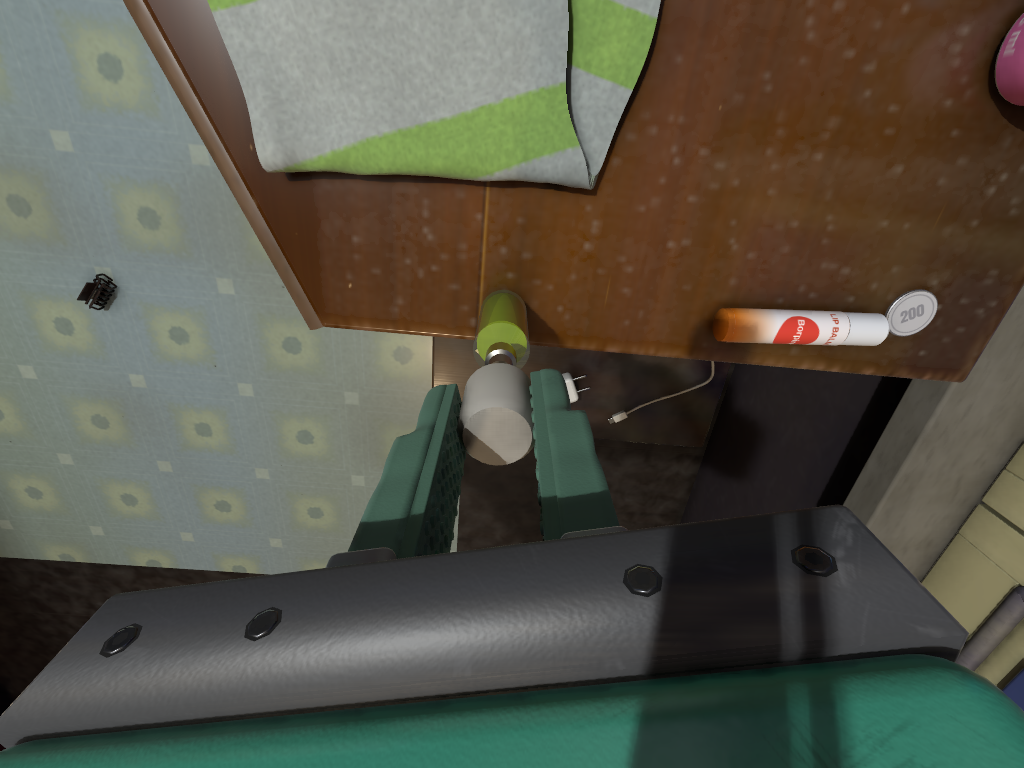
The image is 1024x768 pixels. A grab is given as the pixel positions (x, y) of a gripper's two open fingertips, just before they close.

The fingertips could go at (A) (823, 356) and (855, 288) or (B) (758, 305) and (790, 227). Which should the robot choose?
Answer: A

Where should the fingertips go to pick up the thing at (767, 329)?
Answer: [[782, 356], [804, 286]]

